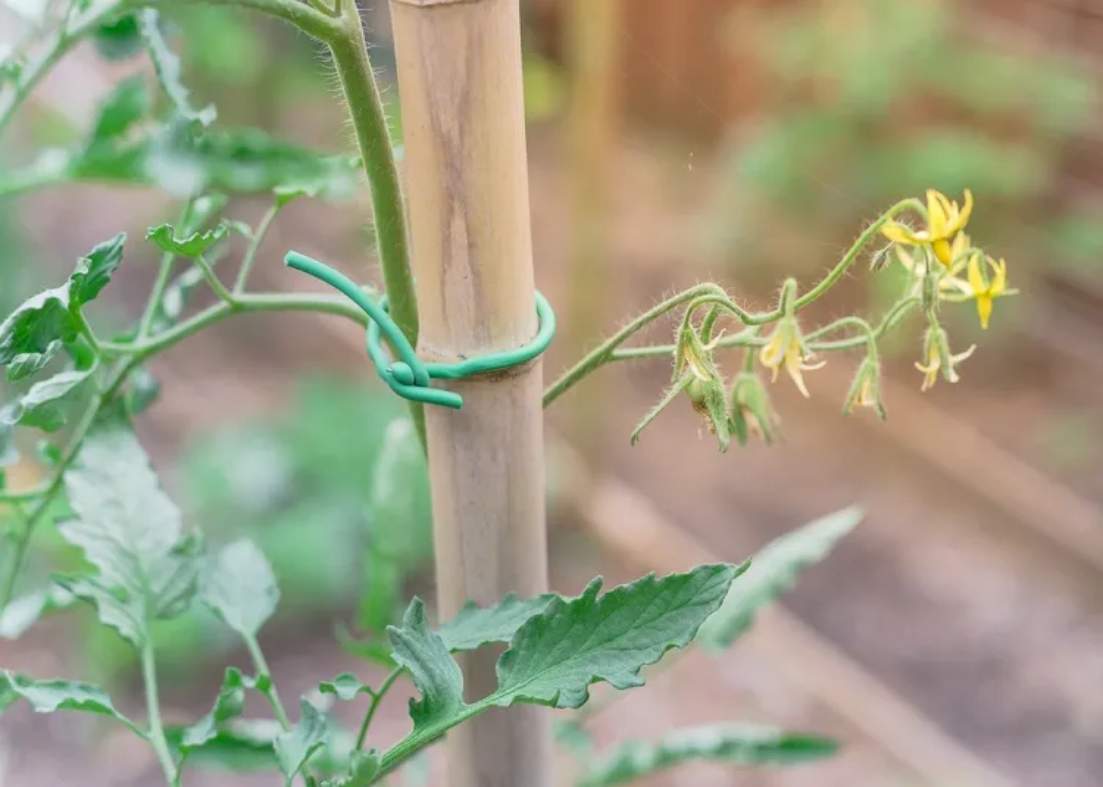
what is distance of the serrated green leaf at (559, 647) to the camera
Close to 33.9 cm.

Estimate how far from the lens the plant stem at (377, 177) is.
About 35.5 cm from the camera.

how far the unopened flower bud at (752, 409) from the plant stem at (377, 177)
Around 9.6 cm, point to point.

Please tell me the depth of the tomato leaf at (775, 574) as seen from the camera.
Somewhere near 43.6 cm.

What distance is there between the point at (466, 22) and the tomato leaf at (775, 574)?
Roughly 16.5 cm in a straight line.

Range to the green plant tie?
Somewhere near 35.5 cm.

Range to the yellow tomato flower at (936, 225)?
Approximately 34.4 cm.

Please determine how far apart the yellow tomato flower at (936, 225) and the serrated green leaf at (559, 647) are.
Somewhere around 10.5 cm.

